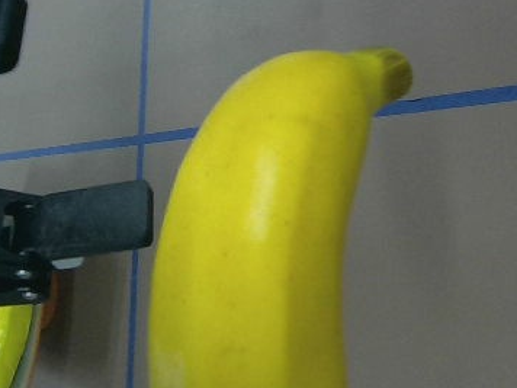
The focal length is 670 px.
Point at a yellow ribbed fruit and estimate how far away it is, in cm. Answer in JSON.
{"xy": [247, 349], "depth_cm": 12.8}
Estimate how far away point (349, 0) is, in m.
0.559
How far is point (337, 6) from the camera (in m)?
0.568
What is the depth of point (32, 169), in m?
0.960
